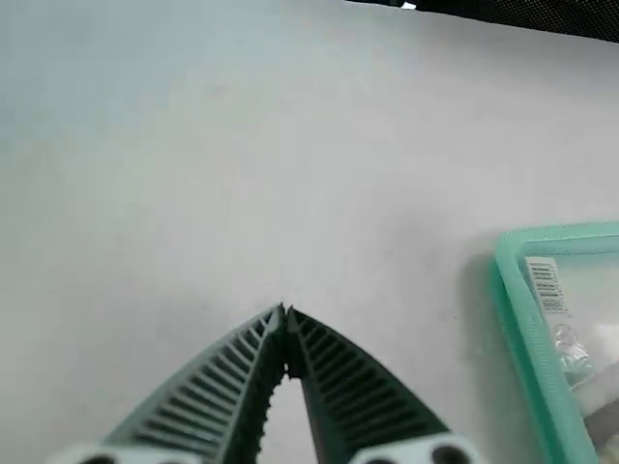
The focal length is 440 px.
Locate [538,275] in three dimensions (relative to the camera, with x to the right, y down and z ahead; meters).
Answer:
(0.115, 0.024, 0.213)

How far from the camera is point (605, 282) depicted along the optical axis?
8.39 inches

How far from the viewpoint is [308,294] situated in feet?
0.690

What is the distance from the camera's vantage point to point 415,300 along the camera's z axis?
0.210 m

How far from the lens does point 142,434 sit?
8.2 cm

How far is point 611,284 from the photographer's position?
0.697 feet

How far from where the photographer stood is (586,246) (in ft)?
0.713

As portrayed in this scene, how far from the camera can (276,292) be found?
211 millimetres

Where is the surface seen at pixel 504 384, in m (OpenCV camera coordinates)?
(0.090, 0.069, 0.195)

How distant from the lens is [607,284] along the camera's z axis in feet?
0.697

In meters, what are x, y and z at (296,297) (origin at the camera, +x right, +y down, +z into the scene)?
(-0.001, 0.034, 0.210)

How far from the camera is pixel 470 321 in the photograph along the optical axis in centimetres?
20.7
